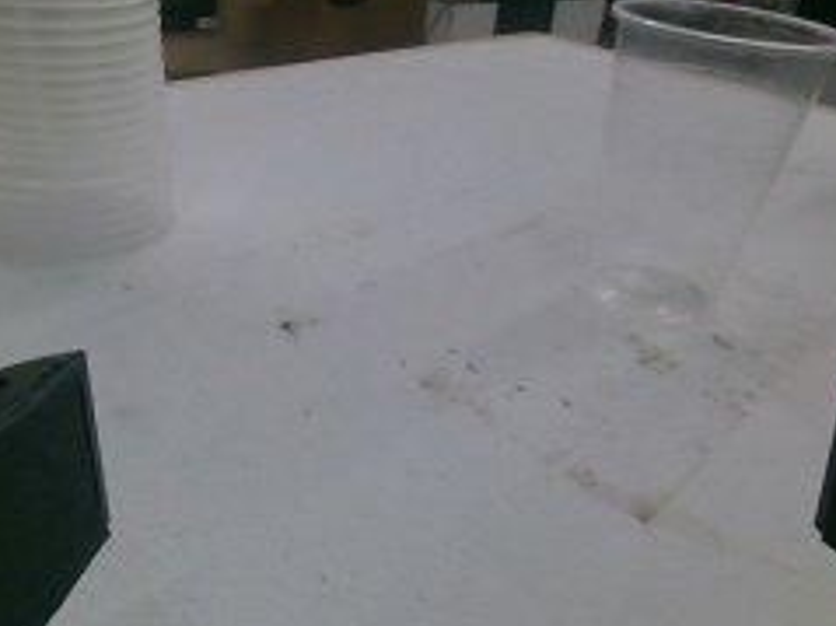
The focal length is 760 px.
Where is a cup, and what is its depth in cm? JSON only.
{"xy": [718, 64], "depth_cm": 21.1}
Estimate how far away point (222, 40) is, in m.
2.681
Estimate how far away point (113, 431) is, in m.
0.194
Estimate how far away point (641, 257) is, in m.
0.263
